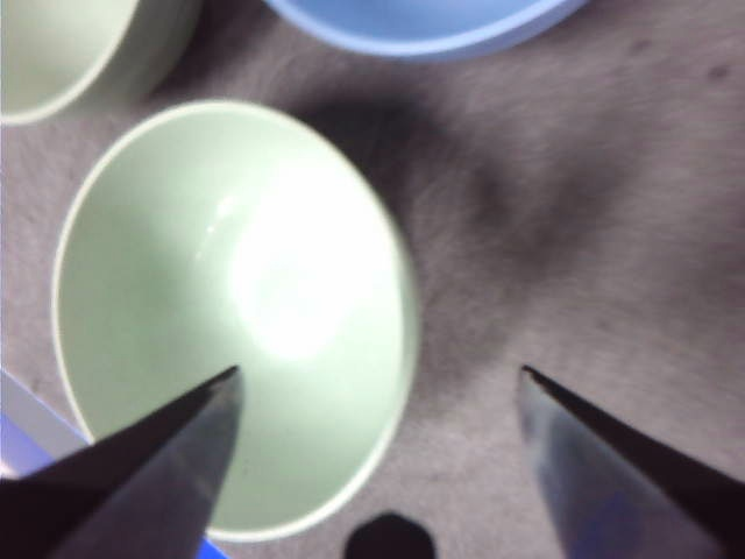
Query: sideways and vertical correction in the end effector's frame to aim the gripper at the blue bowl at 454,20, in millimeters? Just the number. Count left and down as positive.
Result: -26, -90
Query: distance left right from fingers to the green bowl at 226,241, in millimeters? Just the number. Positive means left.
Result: +65
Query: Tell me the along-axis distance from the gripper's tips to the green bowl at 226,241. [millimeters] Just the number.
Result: 97
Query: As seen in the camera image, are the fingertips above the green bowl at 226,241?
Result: no
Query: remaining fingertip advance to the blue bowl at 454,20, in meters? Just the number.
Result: 0.089
